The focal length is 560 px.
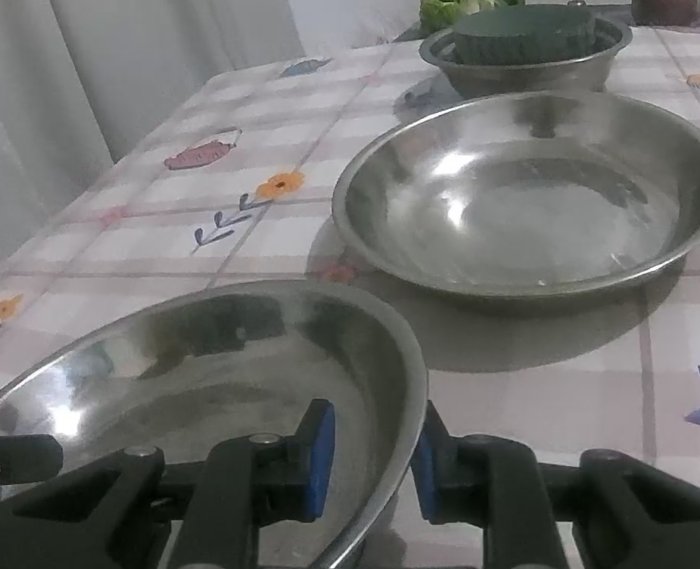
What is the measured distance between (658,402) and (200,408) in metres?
0.165

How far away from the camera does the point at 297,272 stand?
0.299m

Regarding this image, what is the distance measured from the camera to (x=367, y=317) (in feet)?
0.557

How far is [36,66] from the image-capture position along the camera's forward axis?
3.805 ft

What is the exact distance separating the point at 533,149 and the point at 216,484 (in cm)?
29.6

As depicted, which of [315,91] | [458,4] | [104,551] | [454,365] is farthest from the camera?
[458,4]

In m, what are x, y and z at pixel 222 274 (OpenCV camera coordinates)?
(-0.073, -0.006, 0.316)

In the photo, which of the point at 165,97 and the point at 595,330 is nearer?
the point at 595,330

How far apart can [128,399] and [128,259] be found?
182 millimetres

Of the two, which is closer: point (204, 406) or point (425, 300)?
point (204, 406)

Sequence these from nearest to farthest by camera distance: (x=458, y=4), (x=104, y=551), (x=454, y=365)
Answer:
(x=104, y=551), (x=454, y=365), (x=458, y=4)

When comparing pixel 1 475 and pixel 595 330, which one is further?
pixel 595 330

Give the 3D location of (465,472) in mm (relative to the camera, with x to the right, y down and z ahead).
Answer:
(20, 33, 93)

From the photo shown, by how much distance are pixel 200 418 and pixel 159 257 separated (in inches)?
7.24

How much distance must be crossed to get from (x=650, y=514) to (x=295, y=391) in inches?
5.21

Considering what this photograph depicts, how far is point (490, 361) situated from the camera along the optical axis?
216 millimetres

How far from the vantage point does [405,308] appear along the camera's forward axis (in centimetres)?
25.4

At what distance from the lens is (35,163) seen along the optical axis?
1237 mm

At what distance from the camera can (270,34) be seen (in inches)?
69.56

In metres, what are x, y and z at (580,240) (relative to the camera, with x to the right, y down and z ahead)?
(0.112, -0.022, 0.258)

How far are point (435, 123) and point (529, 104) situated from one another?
60 mm

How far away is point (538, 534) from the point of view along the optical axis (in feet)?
0.214

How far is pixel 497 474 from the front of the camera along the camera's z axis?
0.084m
